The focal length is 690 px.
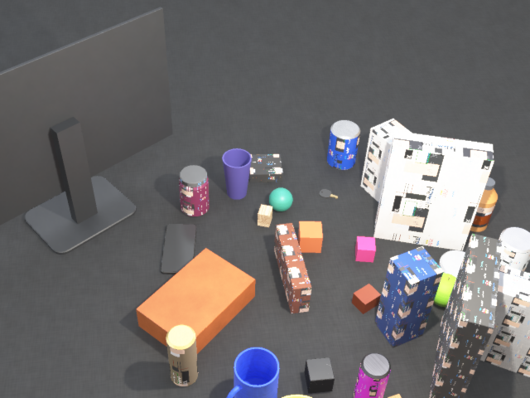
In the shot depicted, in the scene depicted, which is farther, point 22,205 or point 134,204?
point 134,204

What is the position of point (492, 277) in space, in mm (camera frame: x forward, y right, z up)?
(1193, 391, -135)

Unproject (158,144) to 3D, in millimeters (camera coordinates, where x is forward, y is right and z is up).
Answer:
(1829, -281, 143)

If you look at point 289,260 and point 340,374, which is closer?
point 340,374

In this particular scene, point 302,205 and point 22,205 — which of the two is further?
point 302,205

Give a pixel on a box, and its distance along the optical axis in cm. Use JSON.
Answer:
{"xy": [292, 269], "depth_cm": 143.3}

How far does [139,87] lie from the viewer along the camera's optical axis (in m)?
1.545

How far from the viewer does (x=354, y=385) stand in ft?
4.395

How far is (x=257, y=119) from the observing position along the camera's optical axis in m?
1.918

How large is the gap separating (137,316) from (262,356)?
280 millimetres

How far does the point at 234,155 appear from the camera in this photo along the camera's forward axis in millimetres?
1662

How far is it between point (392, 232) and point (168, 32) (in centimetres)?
106.3

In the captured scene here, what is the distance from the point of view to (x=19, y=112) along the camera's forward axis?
1.354 meters

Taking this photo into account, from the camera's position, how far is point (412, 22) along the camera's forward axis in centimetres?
231.7

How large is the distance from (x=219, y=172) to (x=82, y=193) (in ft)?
1.190

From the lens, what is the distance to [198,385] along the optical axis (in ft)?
4.360

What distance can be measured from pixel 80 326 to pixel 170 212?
0.361m

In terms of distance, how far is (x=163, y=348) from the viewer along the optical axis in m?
1.384
